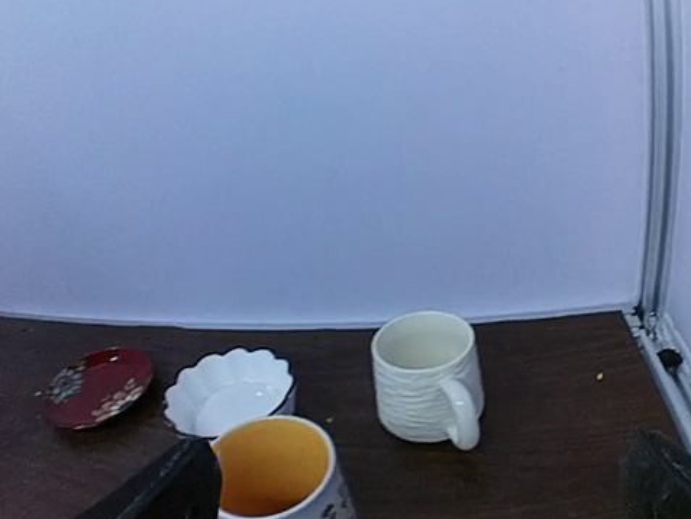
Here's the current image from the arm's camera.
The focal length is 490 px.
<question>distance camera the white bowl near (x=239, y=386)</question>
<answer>480 millimetres</answer>
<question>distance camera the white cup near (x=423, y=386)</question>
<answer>384 millimetres</answer>
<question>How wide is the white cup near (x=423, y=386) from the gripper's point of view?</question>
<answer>91 millimetres</answer>
